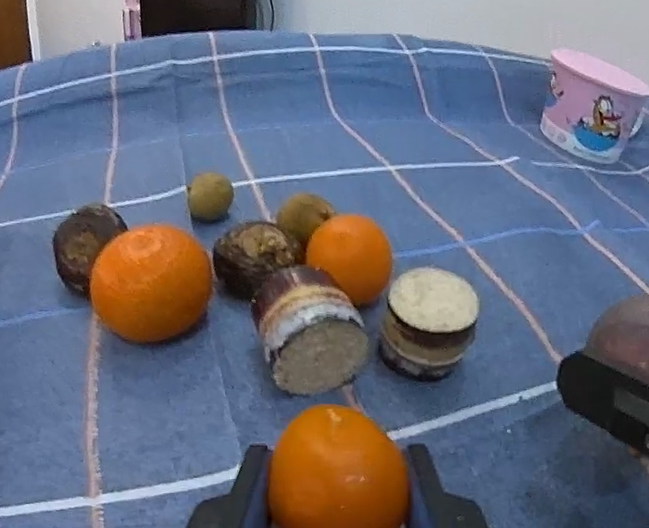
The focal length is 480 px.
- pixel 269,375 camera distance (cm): 16.3
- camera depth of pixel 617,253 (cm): 24.3
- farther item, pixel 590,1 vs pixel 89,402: pixel 590,1
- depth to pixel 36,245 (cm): 22.5
